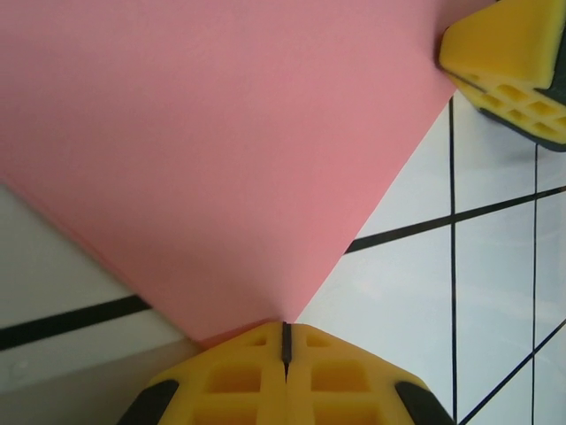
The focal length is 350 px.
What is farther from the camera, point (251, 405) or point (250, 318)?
point (250, 318)

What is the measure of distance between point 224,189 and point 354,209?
0.047 m

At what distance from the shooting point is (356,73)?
10.9cm

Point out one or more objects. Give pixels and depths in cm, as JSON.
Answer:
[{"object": "paper", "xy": [220, 150], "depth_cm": 8.2}]

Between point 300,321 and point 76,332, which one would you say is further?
point 300,321

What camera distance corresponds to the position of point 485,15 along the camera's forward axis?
0.395 ft

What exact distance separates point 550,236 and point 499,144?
0.101m

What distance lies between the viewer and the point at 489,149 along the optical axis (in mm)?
168

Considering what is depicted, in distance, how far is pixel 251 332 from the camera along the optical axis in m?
0.084

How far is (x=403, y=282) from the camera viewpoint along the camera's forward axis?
0.426 ft

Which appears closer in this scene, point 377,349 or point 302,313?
point 302,313

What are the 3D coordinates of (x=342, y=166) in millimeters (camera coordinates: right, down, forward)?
(19, -15, 108)

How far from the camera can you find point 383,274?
122 mm

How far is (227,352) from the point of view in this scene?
0.075m

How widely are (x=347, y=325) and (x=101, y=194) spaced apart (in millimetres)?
82

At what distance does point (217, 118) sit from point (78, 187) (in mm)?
33

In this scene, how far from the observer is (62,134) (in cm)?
6.3

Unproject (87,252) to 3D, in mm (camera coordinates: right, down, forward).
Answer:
(-37, 7, 67)
